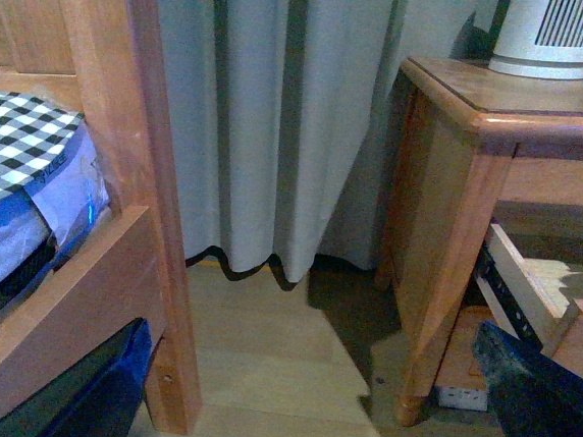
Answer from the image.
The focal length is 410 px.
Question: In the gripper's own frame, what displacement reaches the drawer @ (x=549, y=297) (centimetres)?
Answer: Right by 22.2 cm, down by 13.3 cm, forward by 19.4 cm

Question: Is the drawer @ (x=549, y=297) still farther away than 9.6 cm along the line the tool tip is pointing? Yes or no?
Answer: Yes

